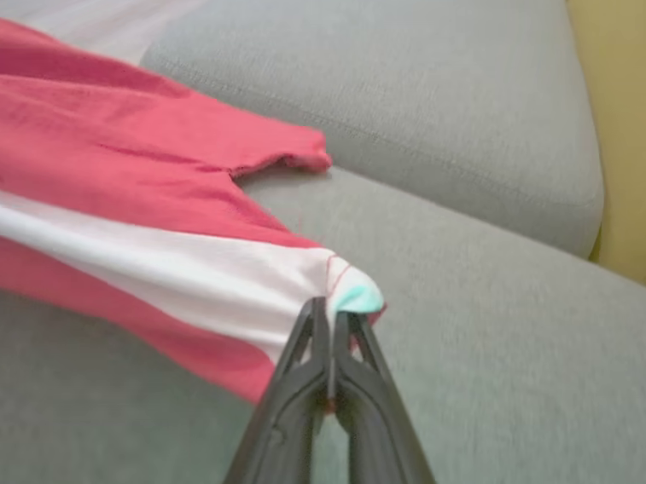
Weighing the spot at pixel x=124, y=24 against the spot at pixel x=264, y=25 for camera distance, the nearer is the spot at pixel x=264, y=25.
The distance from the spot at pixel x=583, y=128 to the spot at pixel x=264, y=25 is 40.1 cm.
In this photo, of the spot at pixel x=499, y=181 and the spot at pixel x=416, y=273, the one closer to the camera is the spot at pixel x=416, y=273.
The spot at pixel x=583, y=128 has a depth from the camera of 52.0 cm.
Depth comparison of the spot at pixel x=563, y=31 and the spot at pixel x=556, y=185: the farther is the spot at pixel x=563, y=31.
